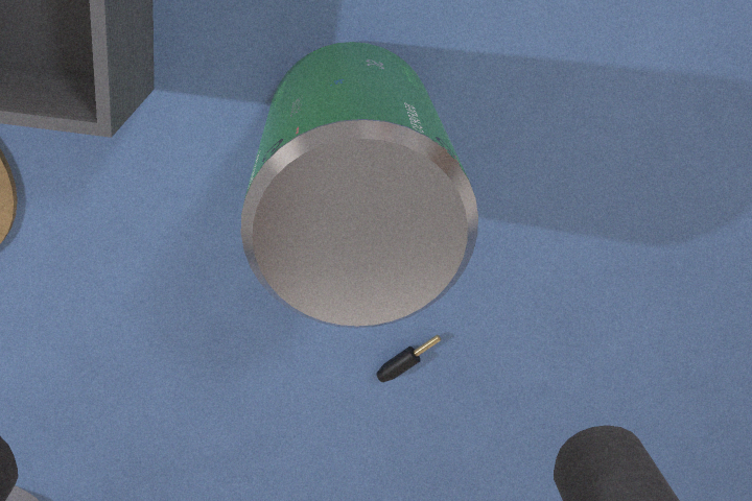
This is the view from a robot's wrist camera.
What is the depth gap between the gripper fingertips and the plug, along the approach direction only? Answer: Approx. 212 mm
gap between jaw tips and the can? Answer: Approx. 97 mm
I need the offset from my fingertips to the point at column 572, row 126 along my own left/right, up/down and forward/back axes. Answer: 119 mm to the right, 5 mm up, 207 mm forward
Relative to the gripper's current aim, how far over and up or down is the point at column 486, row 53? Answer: 75 mm to the right, 38 mm up
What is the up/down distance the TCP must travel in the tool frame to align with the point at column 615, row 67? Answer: 32 mm up
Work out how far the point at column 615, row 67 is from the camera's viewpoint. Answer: Approx. 266 mm
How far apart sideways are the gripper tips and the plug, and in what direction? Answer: 49 mm to the right
